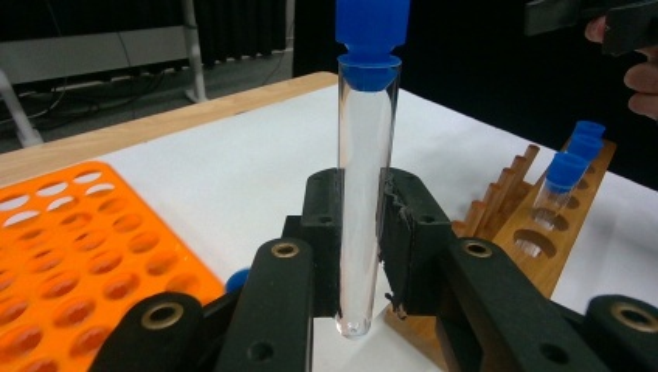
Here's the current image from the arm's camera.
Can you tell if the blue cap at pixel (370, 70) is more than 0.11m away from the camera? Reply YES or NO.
NO
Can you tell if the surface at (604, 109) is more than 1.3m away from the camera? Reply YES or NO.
NO
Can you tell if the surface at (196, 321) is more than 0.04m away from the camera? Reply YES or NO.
YES
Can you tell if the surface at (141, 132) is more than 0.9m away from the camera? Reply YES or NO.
NO
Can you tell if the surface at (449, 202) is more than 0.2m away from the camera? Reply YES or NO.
YES
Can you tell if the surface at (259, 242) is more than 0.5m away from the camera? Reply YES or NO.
NO
